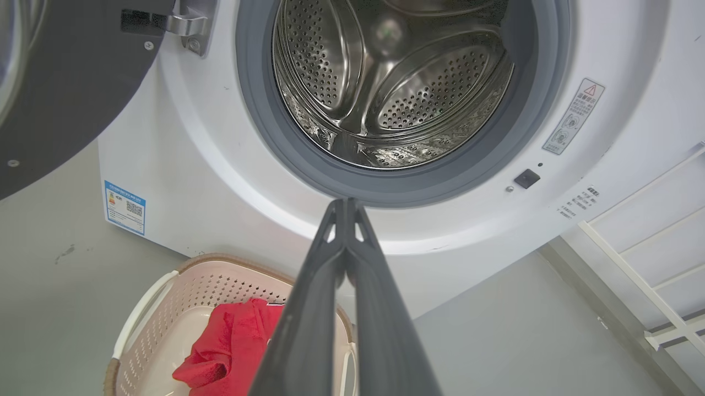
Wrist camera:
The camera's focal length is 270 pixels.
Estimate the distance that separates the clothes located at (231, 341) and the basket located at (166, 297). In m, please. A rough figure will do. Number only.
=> 0.11
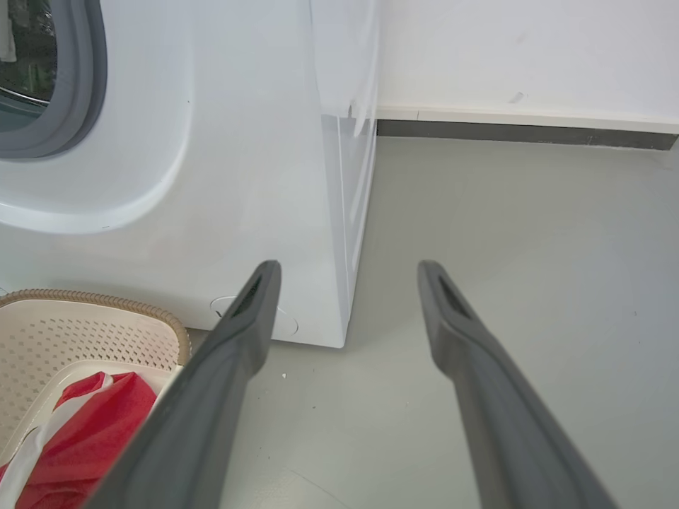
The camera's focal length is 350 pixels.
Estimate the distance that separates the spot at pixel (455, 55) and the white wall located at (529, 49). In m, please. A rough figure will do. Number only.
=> 0.14
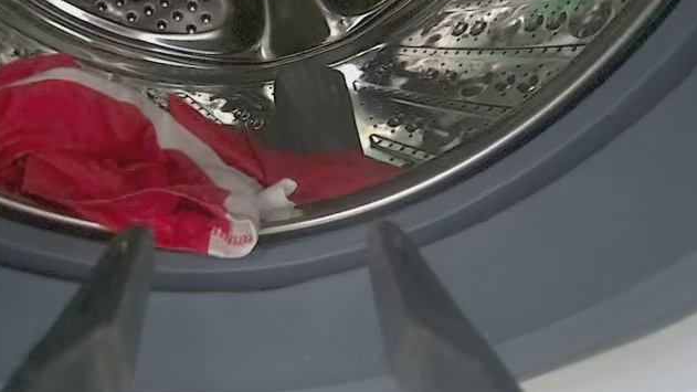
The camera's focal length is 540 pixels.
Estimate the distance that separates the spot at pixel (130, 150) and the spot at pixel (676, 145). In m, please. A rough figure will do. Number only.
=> 0.21
